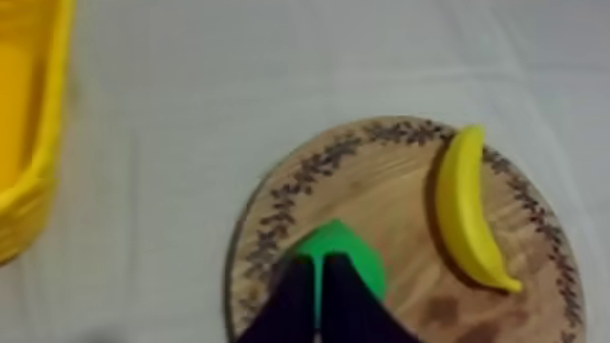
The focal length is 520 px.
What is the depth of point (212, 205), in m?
0.398
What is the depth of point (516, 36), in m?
0.630
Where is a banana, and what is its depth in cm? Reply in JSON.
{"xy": [463, 224], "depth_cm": 41.2}
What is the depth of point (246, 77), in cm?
46.8
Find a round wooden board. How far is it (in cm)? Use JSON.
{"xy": [355, 177], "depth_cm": 44.0}
